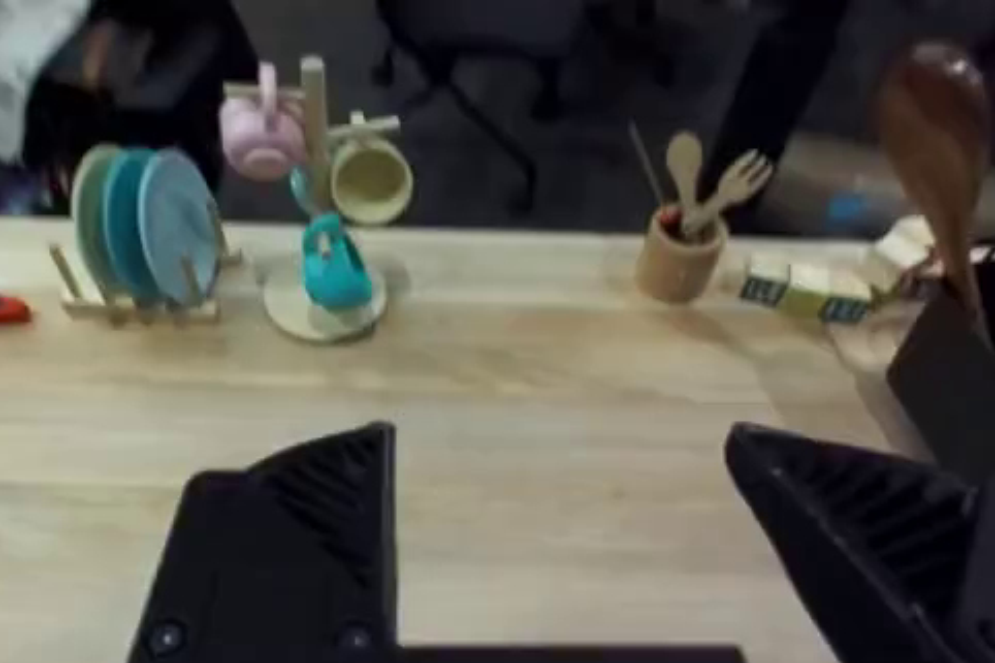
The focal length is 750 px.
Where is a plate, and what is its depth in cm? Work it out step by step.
Location: (178, 228)
Opposite edges: (169, 150), (187, 304)
Apparent size = sqrt((187 - 169)**2 + (304 - 150)**2) = 155 px
Actual size ~ 11.6 cm
Distance = focal length * actual size / apparent size = 750 * 11.6 / 155 = 56.1 cm
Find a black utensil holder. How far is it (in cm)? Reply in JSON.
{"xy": [985, 412], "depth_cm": 43.9}
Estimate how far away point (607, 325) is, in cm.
60.5
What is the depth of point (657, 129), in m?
2.229
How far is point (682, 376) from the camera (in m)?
0.572
